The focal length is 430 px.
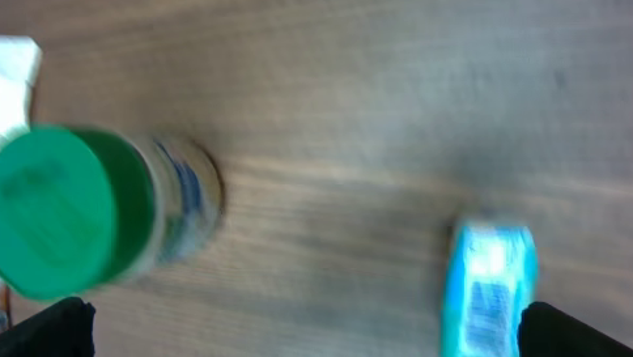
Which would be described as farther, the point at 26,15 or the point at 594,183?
the point at 26,15

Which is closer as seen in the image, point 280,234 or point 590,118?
point 590,118

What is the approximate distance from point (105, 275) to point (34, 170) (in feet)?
0.154

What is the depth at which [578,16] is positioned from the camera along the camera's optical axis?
0.600 ft

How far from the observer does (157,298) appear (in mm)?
241

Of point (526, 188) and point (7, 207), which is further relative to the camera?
point (526, 188)

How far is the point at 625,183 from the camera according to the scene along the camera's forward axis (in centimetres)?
18.1

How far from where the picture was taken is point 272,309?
22.4cm

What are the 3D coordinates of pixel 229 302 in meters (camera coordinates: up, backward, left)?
(-0.067, -0.230, 0.047)

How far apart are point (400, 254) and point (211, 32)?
0.153 metres

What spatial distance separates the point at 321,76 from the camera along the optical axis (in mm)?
213

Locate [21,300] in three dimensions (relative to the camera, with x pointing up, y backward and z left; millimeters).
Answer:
(-76, -265, 185)

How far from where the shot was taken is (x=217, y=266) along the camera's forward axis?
0.231m

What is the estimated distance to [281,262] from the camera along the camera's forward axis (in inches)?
8.71

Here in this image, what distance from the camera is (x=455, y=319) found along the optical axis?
0.510 ft

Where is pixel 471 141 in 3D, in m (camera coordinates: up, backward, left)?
(0.017, -0.196, -0.072)

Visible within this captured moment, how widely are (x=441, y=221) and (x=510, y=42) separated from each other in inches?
3.46

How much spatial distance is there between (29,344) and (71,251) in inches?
3.41

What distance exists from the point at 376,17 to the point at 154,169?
125 millimetres

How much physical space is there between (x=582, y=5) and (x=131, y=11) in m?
0.231

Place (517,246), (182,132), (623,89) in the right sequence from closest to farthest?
1. (517,246)
2. (623,89)
3. (182,132)

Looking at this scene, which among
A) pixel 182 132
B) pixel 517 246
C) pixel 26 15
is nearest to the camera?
pixel 517 246

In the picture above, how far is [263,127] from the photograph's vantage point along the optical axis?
221 mm
